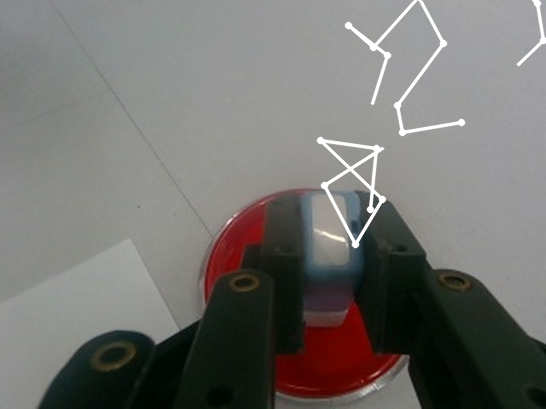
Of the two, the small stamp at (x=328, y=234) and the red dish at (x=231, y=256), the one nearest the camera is the small stamp.
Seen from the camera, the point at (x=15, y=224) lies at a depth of 16.1 centimeters.
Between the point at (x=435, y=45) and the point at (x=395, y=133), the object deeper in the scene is the point at (x=435, y=45).
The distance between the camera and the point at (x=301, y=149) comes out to 18.2 centimeters.
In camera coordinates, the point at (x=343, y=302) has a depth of 9.2 centimeters.
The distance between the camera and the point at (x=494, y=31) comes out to 23.7 centimeters.
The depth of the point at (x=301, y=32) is 23.6 centimeters.
